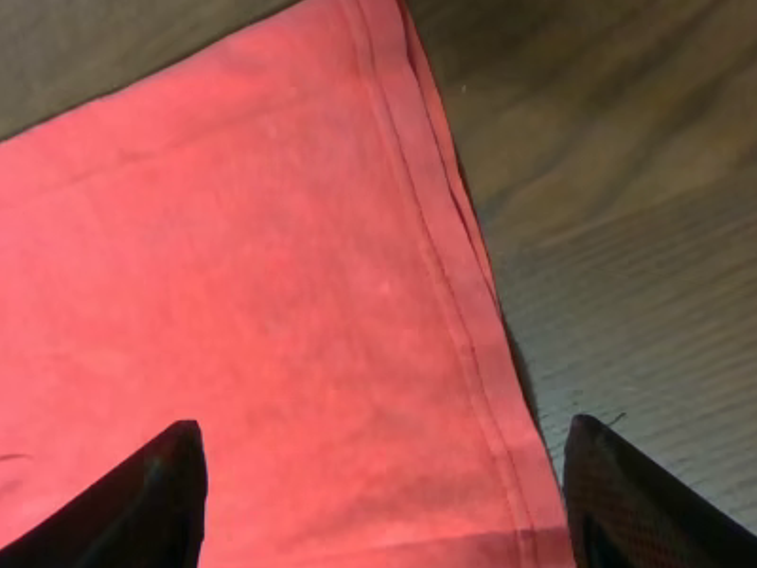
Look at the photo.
Must the jaws be moved left so they line up with the fabric near (199, 258)?
yes
How far does the TCP still need to travel forward to reach the level of the fabric near (199, 258)? Use a full sentence.
The approach-axis offset between the TCP and the fabric near (199, 258) is 5.5 inches.
